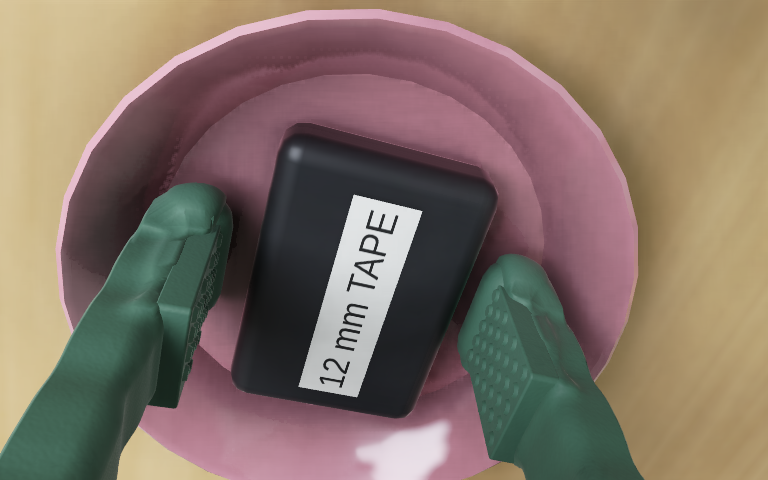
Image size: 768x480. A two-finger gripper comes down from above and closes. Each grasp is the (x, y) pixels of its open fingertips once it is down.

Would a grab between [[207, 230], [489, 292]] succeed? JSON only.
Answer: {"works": false, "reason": "blocked"}

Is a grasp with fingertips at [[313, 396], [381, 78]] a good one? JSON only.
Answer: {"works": true}

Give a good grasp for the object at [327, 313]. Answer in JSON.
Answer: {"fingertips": [[209, 347], [513, 150]]}

